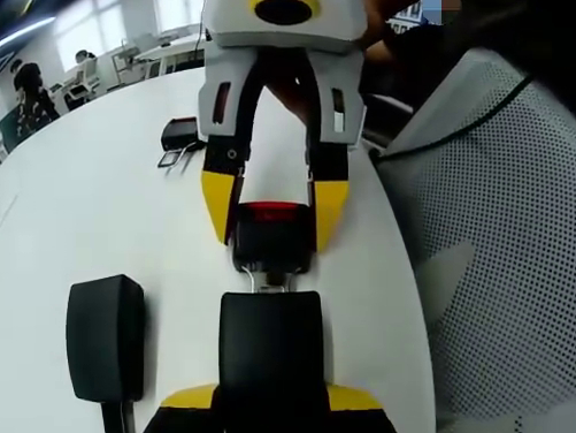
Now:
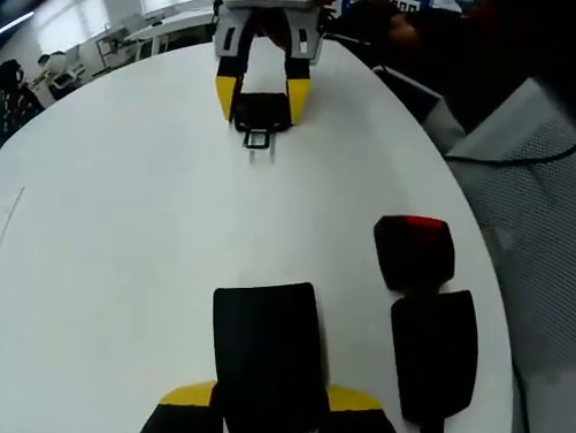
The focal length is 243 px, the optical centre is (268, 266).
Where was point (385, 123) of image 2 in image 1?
hidden
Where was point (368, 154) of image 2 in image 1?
[271, 169]
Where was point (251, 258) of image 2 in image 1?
[131, 264]
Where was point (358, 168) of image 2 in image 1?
[253, 183]
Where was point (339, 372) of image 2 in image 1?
[172, 371]
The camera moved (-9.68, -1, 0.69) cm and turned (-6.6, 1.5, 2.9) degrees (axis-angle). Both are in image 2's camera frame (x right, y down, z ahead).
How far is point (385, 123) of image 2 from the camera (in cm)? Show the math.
Match in image 1: hidden, so can't triangulate
Depth by eye ≈ 21.2 cm
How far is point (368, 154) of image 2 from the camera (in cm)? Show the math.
Match in image 1: (271, 169)
Lens distortion: too large to triangulate
Depth by eye ≈ 18.9 cm
